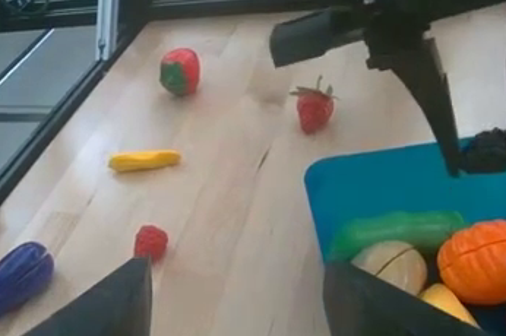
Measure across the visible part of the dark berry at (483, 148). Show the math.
Real span ~ 2.1 cm
Endpoints: (479, 133), (491, 172)
Span in the image = sqrt((491 - 479)**2 + (172 - 133)**2) = 41 px
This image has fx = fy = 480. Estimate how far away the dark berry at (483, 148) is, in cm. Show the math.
Distance from the camera = focal length * real span / span in the image = 480 * 2.1 / 41 = 24.6 cm
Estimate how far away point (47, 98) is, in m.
2.664
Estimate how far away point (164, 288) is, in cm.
34.0
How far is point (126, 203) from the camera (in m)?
0.415
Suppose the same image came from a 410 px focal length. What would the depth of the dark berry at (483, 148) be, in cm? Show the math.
Distance from the camera = focal length * real span / span in the image = 410 * 2.1 / 41 = 21.0 cm
